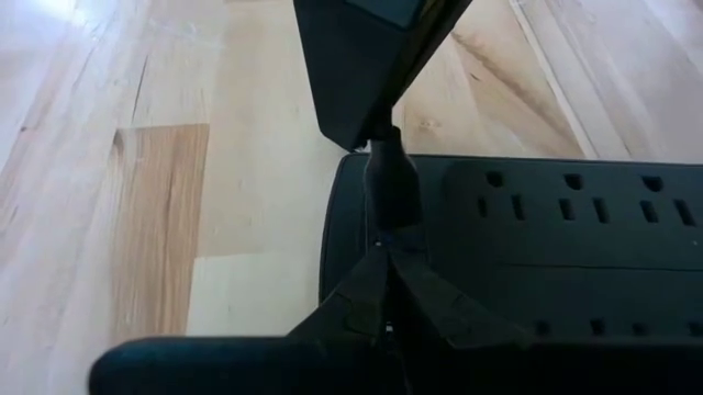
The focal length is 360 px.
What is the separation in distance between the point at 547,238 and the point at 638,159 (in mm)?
97

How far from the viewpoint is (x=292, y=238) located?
151 mm

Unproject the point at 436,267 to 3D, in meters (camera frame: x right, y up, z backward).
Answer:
(0.027, -0.022, -0.116)

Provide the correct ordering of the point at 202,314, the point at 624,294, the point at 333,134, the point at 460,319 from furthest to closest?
the point at 202,314
the point at 624,294
the point at 333,134
the point at 460,319

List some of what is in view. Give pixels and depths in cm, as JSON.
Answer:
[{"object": "black power strip", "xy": [549, 252], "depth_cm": 12.0}]

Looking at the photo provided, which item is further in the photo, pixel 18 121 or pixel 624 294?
pixel 18 121

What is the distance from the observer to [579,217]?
0.127m

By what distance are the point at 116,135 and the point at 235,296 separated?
0.108m

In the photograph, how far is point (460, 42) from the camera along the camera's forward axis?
217mm

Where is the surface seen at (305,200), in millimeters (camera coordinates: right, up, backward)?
(-22, 0, -160)

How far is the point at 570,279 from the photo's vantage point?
0.116 metres

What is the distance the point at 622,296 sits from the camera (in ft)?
0.373

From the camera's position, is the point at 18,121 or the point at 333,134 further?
the point at 18,121

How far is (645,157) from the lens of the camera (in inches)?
6.92

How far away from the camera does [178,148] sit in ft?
0.569

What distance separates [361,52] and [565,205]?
10.4cm

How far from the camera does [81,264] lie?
0.472 feet

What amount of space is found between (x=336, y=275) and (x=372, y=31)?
0.074 metres
